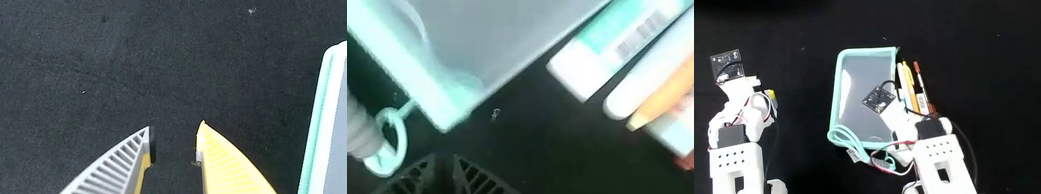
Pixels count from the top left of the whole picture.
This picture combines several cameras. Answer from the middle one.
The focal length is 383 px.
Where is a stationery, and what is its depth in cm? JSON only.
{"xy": [669, 58], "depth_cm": 14.3}
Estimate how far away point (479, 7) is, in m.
0.152
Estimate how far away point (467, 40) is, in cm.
15.5
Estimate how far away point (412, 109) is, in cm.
15.5
